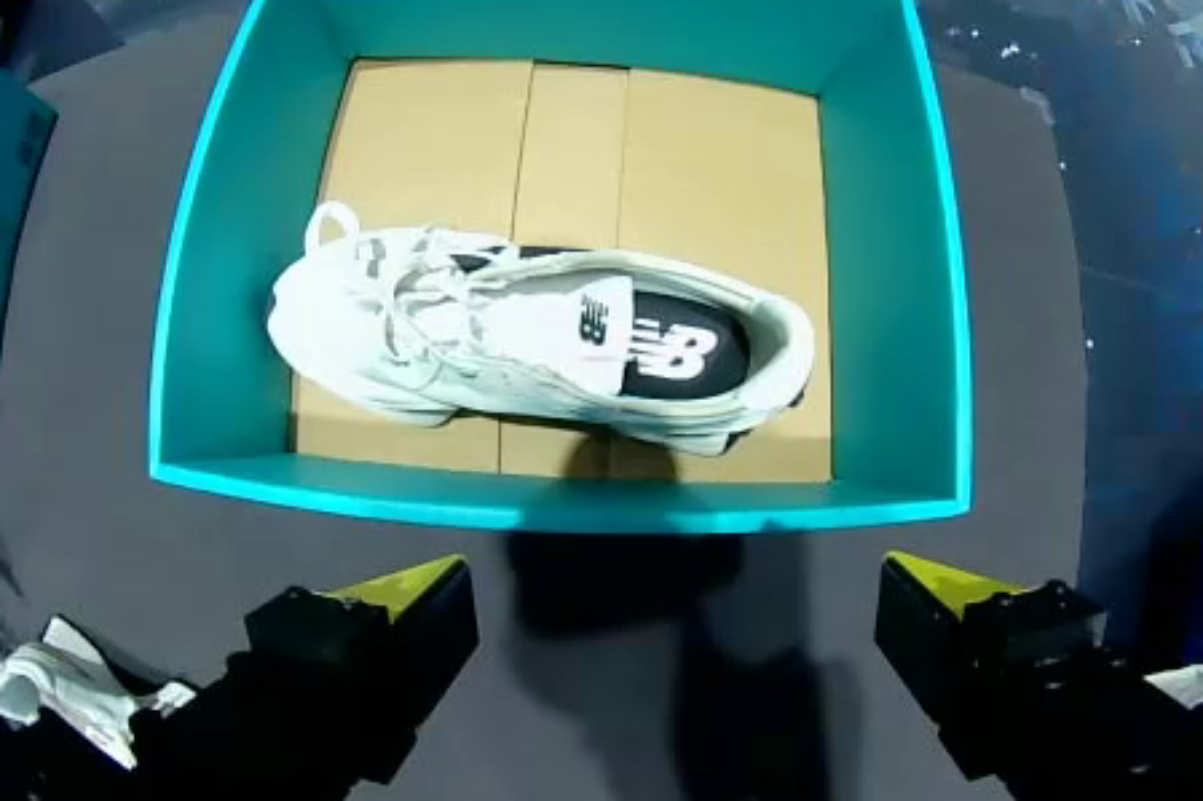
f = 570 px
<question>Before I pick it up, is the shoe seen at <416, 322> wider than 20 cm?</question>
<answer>no</answer>
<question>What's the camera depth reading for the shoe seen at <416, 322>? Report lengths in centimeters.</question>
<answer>23.9 cm</answer>
